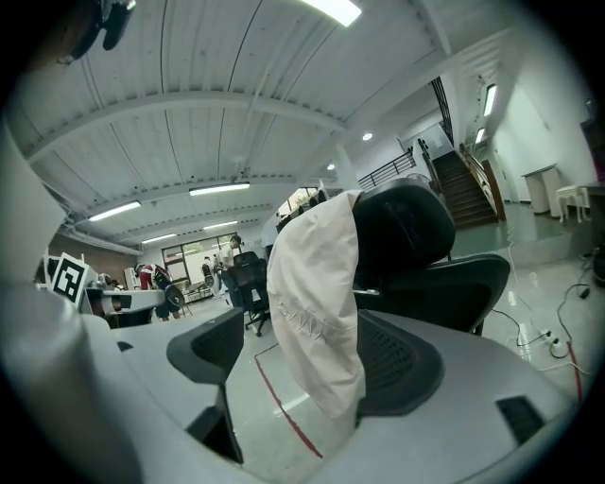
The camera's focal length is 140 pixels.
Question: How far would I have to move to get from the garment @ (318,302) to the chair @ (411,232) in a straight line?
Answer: 0.18 meters

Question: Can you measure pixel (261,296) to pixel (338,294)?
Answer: 1.89 meters

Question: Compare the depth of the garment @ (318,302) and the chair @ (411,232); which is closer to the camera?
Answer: the garment

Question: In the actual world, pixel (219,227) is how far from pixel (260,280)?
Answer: 3.47 meters

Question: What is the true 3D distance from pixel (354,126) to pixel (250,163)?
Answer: 2.08 meters

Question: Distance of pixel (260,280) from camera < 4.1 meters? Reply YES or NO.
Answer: YES

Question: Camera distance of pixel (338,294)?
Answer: 0.15 meters

